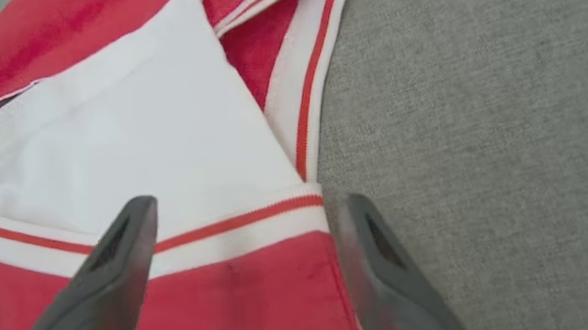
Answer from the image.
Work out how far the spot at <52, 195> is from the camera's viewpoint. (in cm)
About 19.3 centimetres from the camera.
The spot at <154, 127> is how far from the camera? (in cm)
18.1 centimetres from the camera.
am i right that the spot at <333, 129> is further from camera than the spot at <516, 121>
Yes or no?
yes
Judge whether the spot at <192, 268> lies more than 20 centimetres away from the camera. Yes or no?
no
